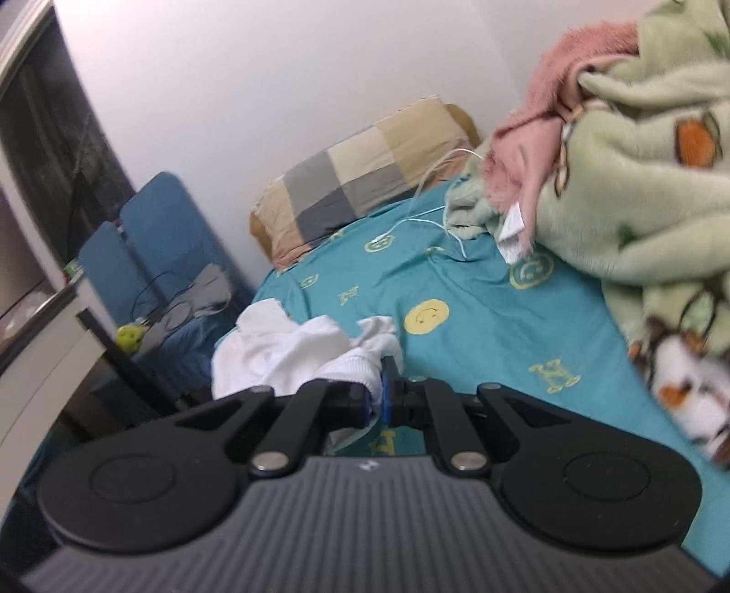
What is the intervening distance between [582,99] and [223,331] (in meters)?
1.119

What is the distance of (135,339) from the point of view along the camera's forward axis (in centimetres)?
104.0

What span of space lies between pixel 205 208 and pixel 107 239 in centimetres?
50.9

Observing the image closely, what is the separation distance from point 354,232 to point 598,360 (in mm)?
682

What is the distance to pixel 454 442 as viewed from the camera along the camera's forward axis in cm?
6.3

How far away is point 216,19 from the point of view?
2.944 feet

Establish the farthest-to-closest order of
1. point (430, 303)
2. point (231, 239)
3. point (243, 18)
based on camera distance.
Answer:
point (231, 239)
point (243, 18)
point (430, 303)

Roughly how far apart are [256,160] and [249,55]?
0.423 meters

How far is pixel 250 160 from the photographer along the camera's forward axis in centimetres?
117.6

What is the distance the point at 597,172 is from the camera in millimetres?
239

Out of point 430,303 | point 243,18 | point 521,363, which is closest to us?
point 521,363

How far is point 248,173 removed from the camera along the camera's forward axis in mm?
1198

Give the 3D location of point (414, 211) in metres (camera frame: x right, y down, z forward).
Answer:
(0.111, -0.181, 0.842)

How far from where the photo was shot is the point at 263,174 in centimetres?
120.4

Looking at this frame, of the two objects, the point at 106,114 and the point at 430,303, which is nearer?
the point at 430,303

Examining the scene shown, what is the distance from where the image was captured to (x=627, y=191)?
21.6 centimetres

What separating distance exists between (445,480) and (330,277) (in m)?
0.718

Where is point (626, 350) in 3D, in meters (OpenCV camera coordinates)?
(0.268, 0.071, 0.275)

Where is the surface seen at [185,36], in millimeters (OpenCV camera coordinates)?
(-726, -966, 911)

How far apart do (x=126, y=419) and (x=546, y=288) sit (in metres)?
1.553

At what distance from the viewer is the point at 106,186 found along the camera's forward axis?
1233mm

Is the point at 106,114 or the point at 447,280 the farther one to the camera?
the point at 106,114

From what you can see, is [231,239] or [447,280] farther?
[231,239]
